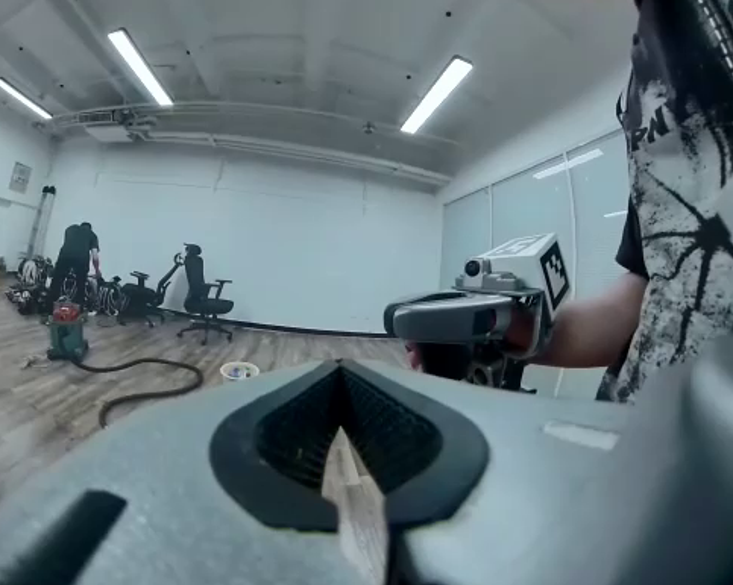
Which has the lower depth value, the surface at (270, 144) or the surface at (278, 165)?
Answer: surface at (270, 144)
Distance, the surface at (255, 84) to the surface at (270, 144)? Give it in m. Just the number.
Answer: 1.09
Check which of the surface at (413, 187) and the surface at (278, 128) is farther from the camera.
Answer: surface at (413, 187)
Is the surface at (261, 284) at less than 2.2 m from the camera?
Answer: no
distance from camera to the surface at (255, 84)? Give it in m. Just the number.
Answer: 2.20
Please compute the straight-line distance between the surface at (278, 128) and the surface at (390, 93). Give it in m. Just the number.
Answer: 1.76
Is the surface at (390, 93) less than 4 m out from the lens?
Answer: yes
